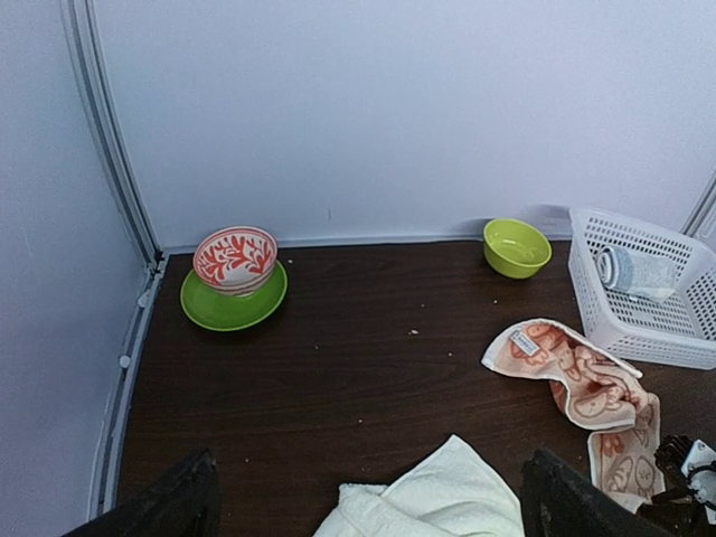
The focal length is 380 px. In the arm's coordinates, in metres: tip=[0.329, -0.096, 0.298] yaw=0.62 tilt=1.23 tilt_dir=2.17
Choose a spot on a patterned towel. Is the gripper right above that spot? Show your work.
Patterned towel: at (597, 392)
Where the gripper would land: below the picture
Error right in the picture ~ 0.290 m
Error up in the picture ~ 0.154 m
Picture right, in the arm's axes = (cos(yaw), sin(yaw)) = (cos(0.62), sin(0.62)) = (0.814, 0.581)
Picture up, in the arm's axes = (-sin(yaw), cos(yaw)) = (-0.581, 0.814)
Move = error right * picture right + error up * picture up = 0.290 * (0.814, 0.581) + 0.154 * (-0.581, 0.814) = (0.147, 0.294) m
Target = tip + move = (0.329, -0.096) + (0.147, 0.294) = (0.476, 0.198) m
Length of the move = sqrt(0.147**2 + 0.294**2) = 0.329 m
Lined up (within 0.02 m)? 0.329 >= 0.02, so no
